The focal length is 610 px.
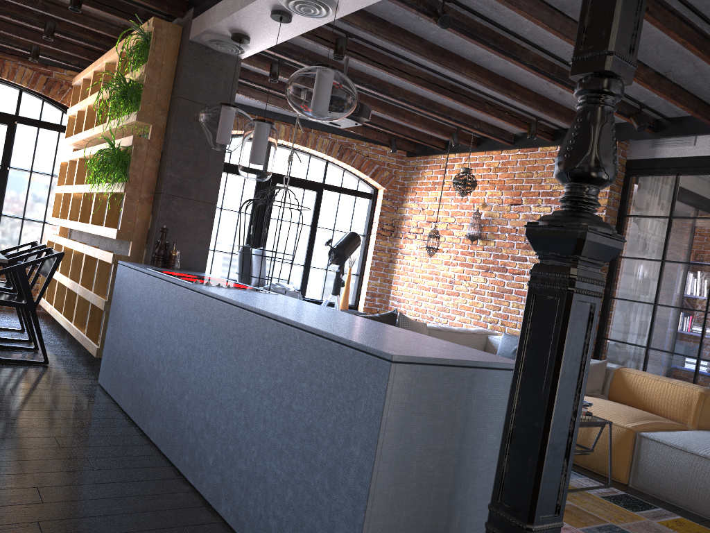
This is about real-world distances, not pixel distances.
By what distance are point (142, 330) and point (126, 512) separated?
1.35 metres

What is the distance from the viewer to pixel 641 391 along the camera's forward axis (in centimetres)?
463

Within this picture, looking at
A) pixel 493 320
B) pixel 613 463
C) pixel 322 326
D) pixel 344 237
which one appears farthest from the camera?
pixel 344 237

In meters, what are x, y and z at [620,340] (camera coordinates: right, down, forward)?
(2.35, 0.62, 5.44)

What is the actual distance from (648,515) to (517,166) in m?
3.90

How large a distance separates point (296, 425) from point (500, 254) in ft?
15.6

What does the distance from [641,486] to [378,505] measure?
276 cm

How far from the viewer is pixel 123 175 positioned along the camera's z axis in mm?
4359

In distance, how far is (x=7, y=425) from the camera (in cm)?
304

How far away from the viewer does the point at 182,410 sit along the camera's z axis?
2.87m

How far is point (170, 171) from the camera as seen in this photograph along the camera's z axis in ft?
13.9

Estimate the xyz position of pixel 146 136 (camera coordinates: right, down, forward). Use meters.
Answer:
(-1.47, -0.95, 4.35)

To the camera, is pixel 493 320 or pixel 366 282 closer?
pixel 493 320

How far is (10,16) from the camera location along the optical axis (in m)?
5.08

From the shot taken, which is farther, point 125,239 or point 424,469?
point 125,239

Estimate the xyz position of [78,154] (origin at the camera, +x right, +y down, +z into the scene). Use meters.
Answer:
(-2.58, -1.08, 5.73)

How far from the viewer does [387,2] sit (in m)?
3.84

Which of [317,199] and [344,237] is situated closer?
[344,237]

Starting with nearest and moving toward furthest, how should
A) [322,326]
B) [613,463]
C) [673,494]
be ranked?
[322,326]
[673,494]
[613,463]

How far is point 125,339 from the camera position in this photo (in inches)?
148

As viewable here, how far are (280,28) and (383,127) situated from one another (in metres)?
3.10

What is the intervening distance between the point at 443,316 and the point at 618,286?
79.9 inches

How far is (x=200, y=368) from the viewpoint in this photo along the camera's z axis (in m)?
2.77
